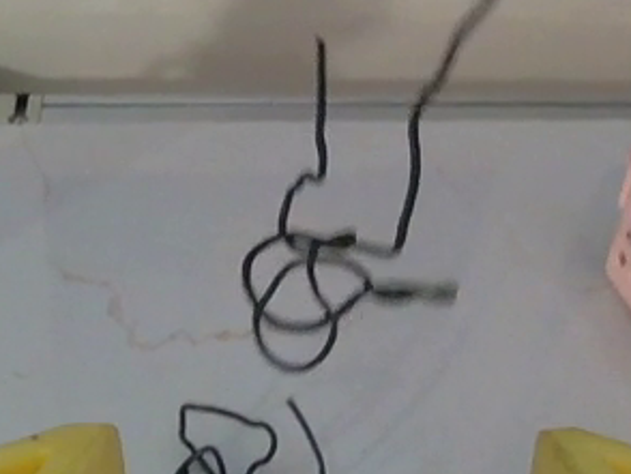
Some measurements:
Which of the point at (602, 183) and the point at (621, 395) is at the greater distance from the camera?
=> the point at (602, 183)
How far is the point at (602, 183) located from the point at (207, 361)?
=> 30.7 centimetres
How far does the point at (612, 344) lie from the point of view of this shot?
=> 44.9 centimetres
What's the spatial distance between the point at (3, 9) and the point at (621, 395)?
=> 48.9 centimetres
How far off is the point at (597, 350) from whoever took this picture?
=> 44.5 centimetres
